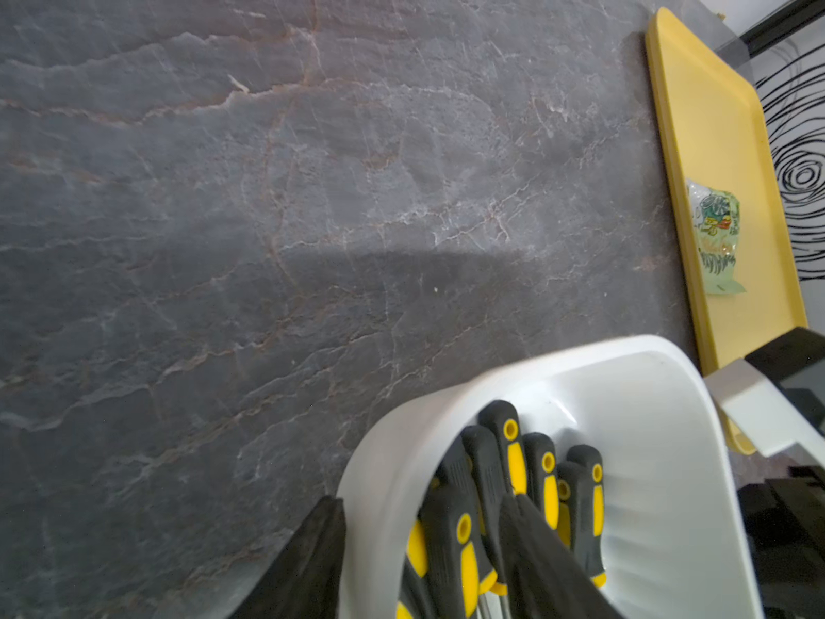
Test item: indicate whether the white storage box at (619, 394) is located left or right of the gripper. right
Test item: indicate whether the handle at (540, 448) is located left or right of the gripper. right
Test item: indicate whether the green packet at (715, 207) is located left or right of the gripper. right
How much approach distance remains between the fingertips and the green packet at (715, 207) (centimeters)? about 26.6 cm
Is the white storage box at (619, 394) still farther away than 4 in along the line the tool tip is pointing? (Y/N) N
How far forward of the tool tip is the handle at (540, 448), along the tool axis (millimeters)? about 51 mm
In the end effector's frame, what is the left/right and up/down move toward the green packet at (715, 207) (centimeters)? right by 27.4 cm; up by 2.5 cm
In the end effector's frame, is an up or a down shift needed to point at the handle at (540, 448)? down
